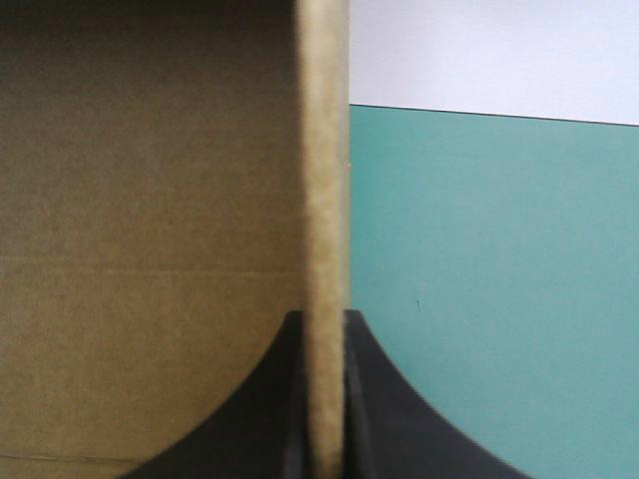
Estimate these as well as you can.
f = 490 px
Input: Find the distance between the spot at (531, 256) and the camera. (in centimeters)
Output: 43.5 centimeters
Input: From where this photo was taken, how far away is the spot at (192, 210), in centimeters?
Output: 18.3 centimeters
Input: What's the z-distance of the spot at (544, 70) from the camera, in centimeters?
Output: 48.9 centimeters
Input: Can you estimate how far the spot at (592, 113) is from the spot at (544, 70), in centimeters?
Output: 6.2 centimeters
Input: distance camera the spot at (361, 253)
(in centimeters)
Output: 46.6 centimeters
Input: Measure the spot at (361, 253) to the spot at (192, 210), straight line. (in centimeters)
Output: 29.9 centimeters
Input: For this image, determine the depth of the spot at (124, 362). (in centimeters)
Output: 19.1 centimeters
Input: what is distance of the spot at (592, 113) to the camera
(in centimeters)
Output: 46.7 centimeters
